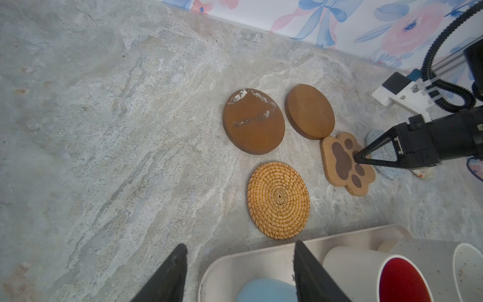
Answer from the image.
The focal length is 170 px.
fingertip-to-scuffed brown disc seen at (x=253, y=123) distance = 208 millimeters
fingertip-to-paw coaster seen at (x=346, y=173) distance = 297 millimeters
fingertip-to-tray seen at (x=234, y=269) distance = 139 millimeters
